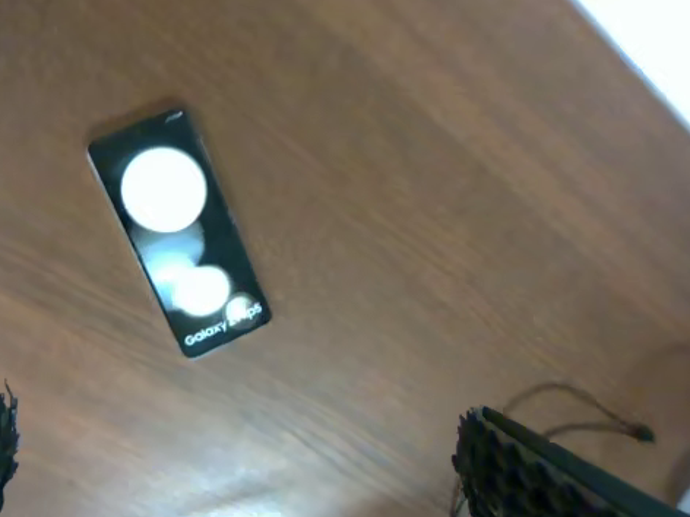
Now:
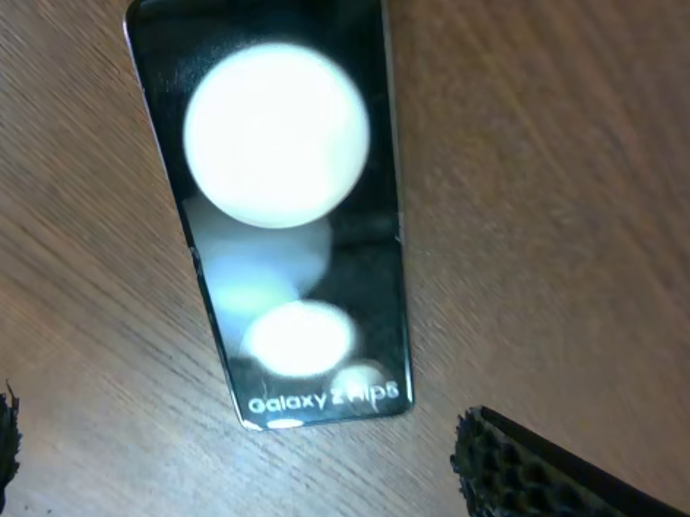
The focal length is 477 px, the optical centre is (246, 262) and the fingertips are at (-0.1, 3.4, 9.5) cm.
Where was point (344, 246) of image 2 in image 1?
[209, 232]
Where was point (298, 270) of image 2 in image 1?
[191, 250]
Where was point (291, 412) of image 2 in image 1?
[210, 339]
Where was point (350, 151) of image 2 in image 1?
[199, 187]
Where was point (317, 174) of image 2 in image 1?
[188, 200]
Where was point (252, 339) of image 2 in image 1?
[177, 297]
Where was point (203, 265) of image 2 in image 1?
[144, 260]
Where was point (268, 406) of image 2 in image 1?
[196, 338]
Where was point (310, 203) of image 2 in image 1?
[188, 215]
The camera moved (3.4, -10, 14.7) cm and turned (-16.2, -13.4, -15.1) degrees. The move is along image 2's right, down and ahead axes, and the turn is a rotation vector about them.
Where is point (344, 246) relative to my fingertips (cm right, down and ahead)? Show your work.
Match in image 1: (209, 232)
Lens distortion: small
With the camera's turn undone = (209, 232) rotated by (16.2, 13.4, 15.1) degrees = (351, 96)
Parallax in y = 96 − 246 = -150 px
Pixels from centre = 96 − 262 = -166 px
Depth = (focal length × move down − pixels from centre × move ahead) / parallax = (477 × (-10) − (-166) × 14.7) / (-150) = (-4770 − (-2440.2)) / (-150) = -2329.8 / (-150) = 15.5 cm
Right of the camera = (x − centre x) × depth / focal length = (344 − 246) × 15.5 / 477 = 3.2 cm
Down from the camera = (y − centre y) × depth / focal length = (246 − 262) × 15.5 / 477 = -0.5 cm
From the fingertips = (right, down, depth) − fingertips = (3.2, -0.5, 15.5) − (-0.1, 3.4, 9.5) = (3.3, -3.9, 6.0) cm
Between the fingers? no
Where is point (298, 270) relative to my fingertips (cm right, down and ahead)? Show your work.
Match in image 1: (191, 250)
Lens distortion: small
With the camera's turn undone = (191, 250) rotated by (16.2, 13.4, 15.1) degrees = (326, 111)
Parallax in y = 111 − 270 = -159 px
Pixels from centre = 111 − 262 = -151 px
Depth = (focal length × move down − pixels from centre × move ahead) / parallax = (477 × (-10) − (-151) × 14.7) / (-159) = (-4770 − (-2219.7)) / (-159) = -2550.3 / (-159) = 16.0 cm
Right of the camera = (x − centre x) × depth / focal length = (298 − 246) × 16.0 / 477 = 1.7 cm
Down from the camera = (y − centre y) × depth / focal length = (270 − 262) × 16.0 / 477 = 0.3 cm
From the fingertips = (right, down, depth) − fingertips = (1.7, 0.3, 16.0) − (-0.1, 3.4, 9.5) = (1.8, -3.1, 6.5) cm
Between the fingers? no
